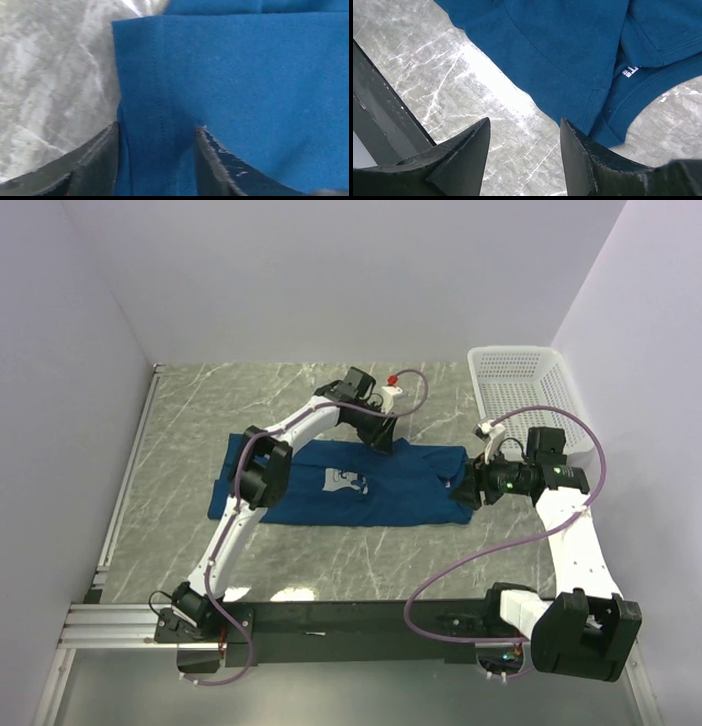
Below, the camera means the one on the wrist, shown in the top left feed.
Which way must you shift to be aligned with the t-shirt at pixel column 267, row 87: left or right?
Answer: right
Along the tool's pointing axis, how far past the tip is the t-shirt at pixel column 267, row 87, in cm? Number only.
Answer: 3.1
